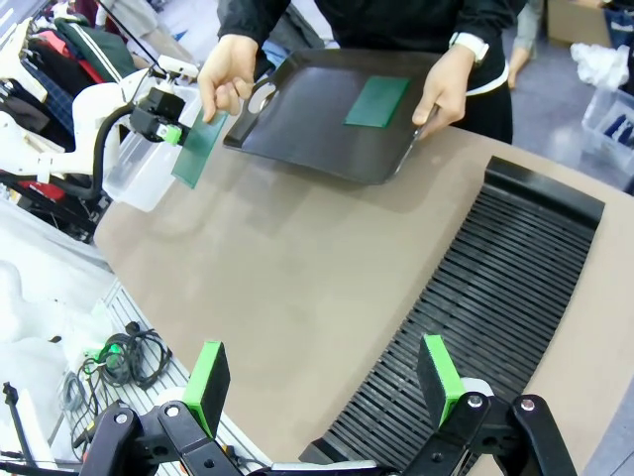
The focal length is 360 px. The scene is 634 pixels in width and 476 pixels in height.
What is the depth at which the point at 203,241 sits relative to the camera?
2.273 ft

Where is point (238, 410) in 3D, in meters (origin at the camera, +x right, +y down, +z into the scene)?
(-0.124, 0.258, 0.511)

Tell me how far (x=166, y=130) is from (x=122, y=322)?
675 mm

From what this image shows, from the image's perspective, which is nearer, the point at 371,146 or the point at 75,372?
the point at 371,146

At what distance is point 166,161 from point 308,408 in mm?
622

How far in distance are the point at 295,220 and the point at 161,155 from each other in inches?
15.10

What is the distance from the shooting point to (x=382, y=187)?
56.4 centimetres

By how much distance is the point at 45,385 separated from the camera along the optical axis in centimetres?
113.4

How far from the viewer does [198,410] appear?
103mm

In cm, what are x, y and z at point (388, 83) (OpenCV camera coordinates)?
(12.7, -28.9, 59.0)

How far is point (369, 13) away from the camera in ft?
1.825

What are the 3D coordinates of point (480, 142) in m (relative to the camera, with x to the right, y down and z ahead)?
(0.262, -0.165, 0.519)

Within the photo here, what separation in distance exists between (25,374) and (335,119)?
5.008ft

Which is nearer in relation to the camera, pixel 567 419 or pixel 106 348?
pixel 567 419

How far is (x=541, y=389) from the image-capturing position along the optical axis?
1.129 ft

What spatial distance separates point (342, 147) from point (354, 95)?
12.4 cm

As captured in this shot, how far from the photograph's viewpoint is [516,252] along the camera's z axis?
40.9cm

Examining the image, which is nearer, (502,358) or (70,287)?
(502,358)

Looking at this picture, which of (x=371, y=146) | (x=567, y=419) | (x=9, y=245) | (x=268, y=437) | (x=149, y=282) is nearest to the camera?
(x=567, y=419)

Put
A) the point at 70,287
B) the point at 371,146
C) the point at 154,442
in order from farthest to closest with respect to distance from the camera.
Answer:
the point at 70,287
the point at 371,146
the point at 154,442

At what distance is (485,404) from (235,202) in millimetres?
655

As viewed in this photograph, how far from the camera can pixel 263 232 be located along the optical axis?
63.3 cm

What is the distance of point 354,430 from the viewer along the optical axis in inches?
15.95
